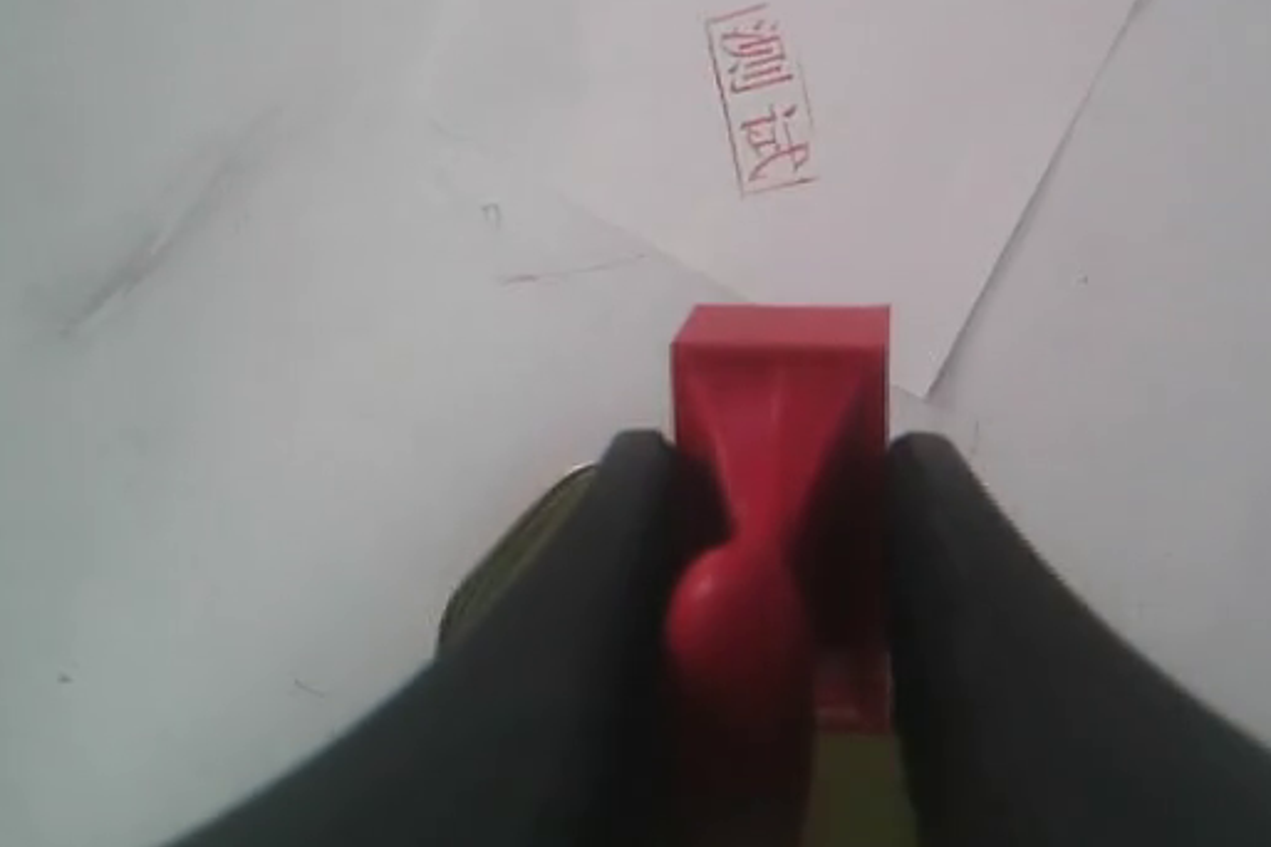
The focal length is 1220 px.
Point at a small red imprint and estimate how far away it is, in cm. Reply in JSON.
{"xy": [761, 97], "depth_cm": 26.8}
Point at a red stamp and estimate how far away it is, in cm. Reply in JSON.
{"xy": [779, 454], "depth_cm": 10.8}
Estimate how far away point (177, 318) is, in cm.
32.2
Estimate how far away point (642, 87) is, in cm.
27.8
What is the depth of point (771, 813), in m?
0.100
